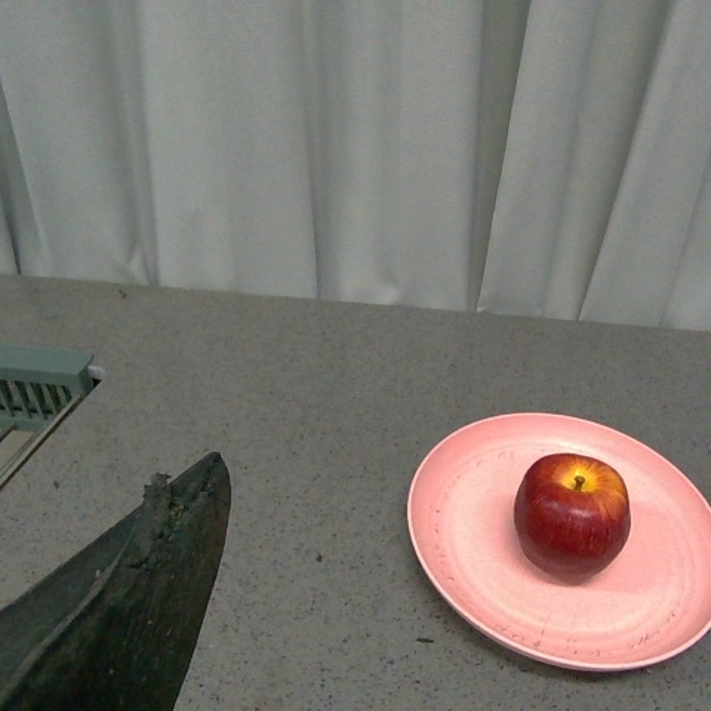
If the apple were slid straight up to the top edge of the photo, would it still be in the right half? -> Yes
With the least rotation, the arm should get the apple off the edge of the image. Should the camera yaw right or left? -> Left
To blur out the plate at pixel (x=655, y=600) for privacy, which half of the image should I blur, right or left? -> Right
